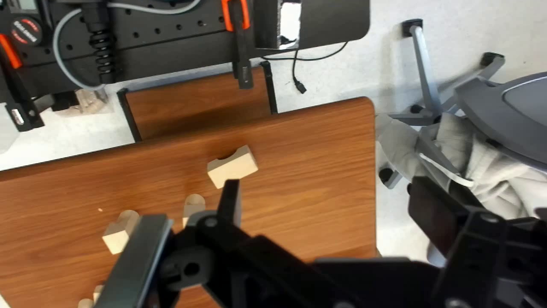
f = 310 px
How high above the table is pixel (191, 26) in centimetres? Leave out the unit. 0.0
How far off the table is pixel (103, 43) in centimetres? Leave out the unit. 2.3
